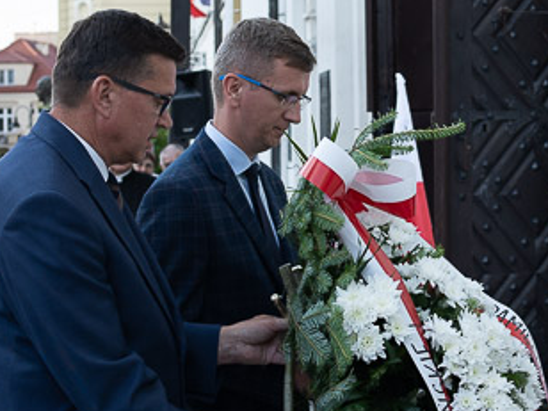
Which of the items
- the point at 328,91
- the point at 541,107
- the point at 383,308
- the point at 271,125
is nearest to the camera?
the point at 383,308

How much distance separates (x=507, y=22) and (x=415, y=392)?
4.93 metres

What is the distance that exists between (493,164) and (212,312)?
4.50m

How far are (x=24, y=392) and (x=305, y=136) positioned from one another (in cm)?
1390

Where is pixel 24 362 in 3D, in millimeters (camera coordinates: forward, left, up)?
(2738, 510, -321)

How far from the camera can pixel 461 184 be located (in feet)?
24.7

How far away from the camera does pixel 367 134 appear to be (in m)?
3.29

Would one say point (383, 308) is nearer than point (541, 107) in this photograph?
Yes

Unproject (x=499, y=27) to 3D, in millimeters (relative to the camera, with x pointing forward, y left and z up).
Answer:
(7502, -1315, 1041)

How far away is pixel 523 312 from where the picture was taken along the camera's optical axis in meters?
7.77

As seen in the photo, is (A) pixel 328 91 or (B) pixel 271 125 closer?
(B) pixel 271 125

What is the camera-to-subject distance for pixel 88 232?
2.71 metres

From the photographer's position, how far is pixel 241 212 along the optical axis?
3.42m

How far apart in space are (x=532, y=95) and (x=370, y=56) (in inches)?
93.1

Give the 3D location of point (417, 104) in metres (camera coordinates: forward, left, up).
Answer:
(9.98, -1.11, 0.78)

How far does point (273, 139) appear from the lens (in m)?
3.50

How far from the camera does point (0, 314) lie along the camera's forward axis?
278 cm

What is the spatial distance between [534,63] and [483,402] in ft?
16.7

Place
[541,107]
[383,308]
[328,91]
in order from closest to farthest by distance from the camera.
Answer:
[383,308] < [541,107] < [328,91]

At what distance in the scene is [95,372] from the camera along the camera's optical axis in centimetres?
262

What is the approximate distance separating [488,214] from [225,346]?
4681 millimetres

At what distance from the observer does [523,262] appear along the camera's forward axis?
7.73m

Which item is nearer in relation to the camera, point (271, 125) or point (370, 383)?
point (370, 383)
